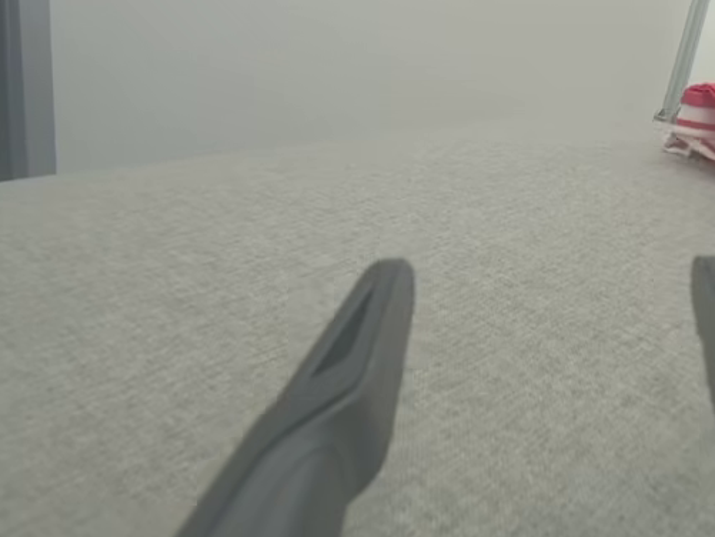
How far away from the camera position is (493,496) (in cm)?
13.8

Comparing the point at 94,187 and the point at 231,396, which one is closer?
the point at 231,396

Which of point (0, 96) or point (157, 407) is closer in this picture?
point (157, 407)

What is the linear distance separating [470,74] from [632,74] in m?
0.315

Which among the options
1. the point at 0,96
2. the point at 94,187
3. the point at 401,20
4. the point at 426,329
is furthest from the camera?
the point at 401,20

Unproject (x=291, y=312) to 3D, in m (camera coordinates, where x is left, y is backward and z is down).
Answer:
(0.016, -0.196, 0.011)

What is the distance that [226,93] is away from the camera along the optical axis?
1.967 ft

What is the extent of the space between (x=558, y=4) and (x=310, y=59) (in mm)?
317

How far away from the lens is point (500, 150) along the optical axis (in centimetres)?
33.6

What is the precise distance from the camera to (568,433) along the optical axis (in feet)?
0.500

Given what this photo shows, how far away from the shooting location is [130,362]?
0.568ft

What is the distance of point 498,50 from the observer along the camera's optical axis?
2.434 feet

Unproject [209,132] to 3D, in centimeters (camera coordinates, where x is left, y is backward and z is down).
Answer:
(11.5, -60.9, -11.0)

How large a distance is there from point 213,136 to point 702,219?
0.429 m

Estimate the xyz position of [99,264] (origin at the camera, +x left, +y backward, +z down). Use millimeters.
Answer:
(66, -212, -2)

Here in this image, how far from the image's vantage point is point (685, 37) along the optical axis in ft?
3.082

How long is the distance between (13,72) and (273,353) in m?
0.408

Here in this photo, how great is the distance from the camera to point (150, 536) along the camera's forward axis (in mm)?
132

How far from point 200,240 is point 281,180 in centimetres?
5.9

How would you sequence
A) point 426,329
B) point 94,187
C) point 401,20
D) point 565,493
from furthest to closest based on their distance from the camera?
point 401,20 > point 94,187 > point 426,329 > point 565,493

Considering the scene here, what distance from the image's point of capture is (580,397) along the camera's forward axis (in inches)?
6.41

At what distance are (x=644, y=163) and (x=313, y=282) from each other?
21.5cm

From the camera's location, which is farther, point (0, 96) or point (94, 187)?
point (0, 96)
